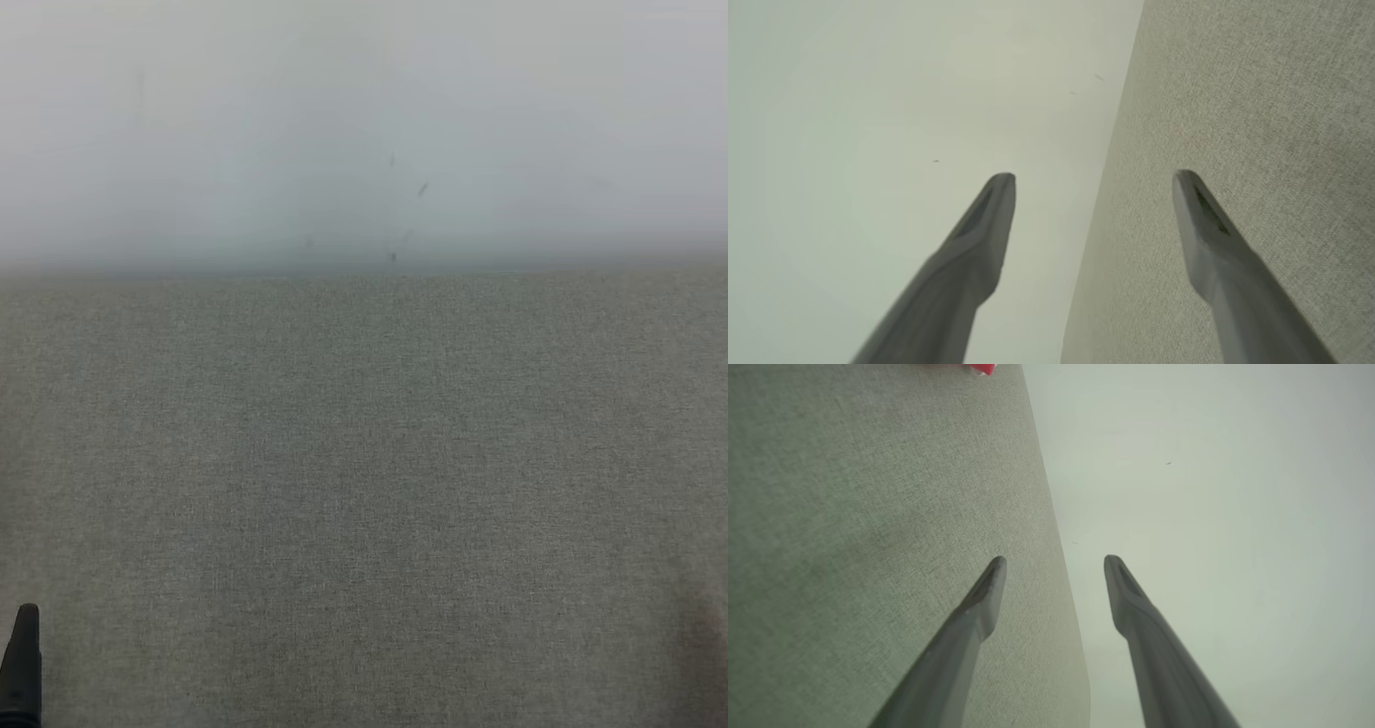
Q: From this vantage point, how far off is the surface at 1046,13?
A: Approximately 557 mm.
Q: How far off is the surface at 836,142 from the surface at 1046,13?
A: approx 400 mm
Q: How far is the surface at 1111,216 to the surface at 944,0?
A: Just about 384 mm.
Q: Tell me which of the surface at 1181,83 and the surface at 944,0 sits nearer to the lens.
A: That would be the surface at 1181,83.
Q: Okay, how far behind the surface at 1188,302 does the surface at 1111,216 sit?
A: My estimate is 168 mm.
